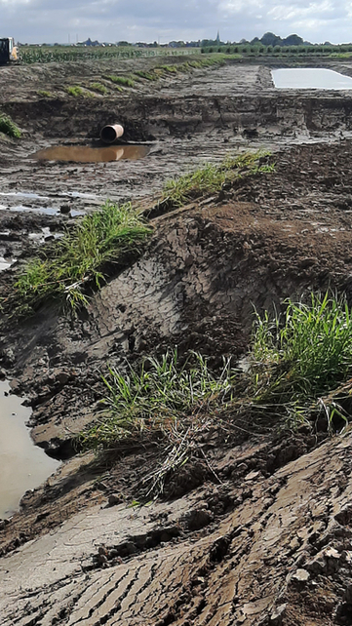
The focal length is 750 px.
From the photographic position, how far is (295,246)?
7.35m

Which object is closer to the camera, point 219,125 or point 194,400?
point 194,400

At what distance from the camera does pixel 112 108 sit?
26540mm

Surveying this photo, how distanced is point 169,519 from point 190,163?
48.4 feet

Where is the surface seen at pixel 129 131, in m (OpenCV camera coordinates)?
(-1.48, -5.59, 23.81)

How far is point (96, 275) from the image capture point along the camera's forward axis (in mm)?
8336

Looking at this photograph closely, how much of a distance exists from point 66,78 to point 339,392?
33.1 metres

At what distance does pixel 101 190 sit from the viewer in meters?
15.4

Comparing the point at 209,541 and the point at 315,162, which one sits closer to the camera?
the point at 209,541

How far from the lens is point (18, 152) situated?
20619 mm

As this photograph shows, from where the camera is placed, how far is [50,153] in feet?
68.1

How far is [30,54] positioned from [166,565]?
5972cm

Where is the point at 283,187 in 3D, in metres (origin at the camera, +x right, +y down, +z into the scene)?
(1.38, -1.61, 10.14)

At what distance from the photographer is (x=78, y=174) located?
17183 millimetres

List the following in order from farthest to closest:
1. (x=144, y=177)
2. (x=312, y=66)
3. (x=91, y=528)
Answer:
(x=312, y=66), (x=144, y=177), (x=91, y=528)

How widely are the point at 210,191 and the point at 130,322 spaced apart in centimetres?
351

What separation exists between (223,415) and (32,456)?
1837 mm

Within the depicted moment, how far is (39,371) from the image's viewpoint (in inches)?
290

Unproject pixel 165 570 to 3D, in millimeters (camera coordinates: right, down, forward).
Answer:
(-49, 1212, 3472)

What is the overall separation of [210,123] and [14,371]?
18339mm

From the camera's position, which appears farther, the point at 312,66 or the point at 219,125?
the point at 312,66

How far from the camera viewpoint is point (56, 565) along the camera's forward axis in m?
3.90

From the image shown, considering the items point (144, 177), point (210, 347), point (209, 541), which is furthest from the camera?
point (144, 177)
